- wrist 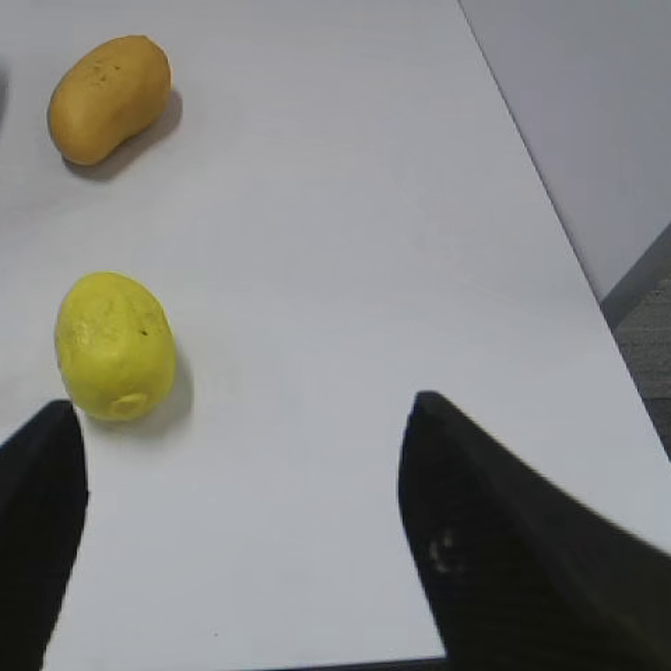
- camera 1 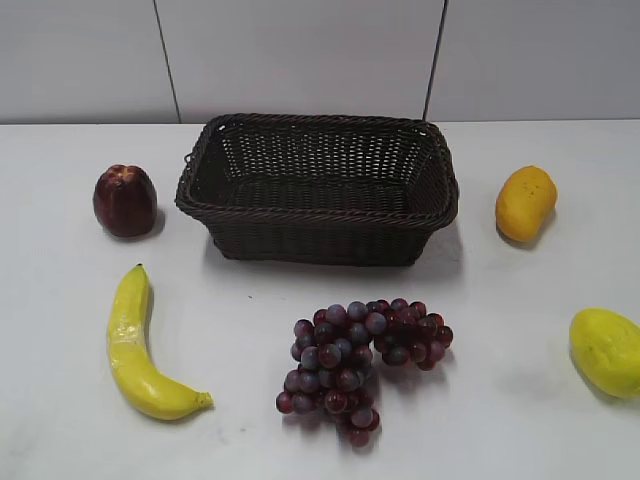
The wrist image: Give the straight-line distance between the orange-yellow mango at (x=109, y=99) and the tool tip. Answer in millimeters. 392
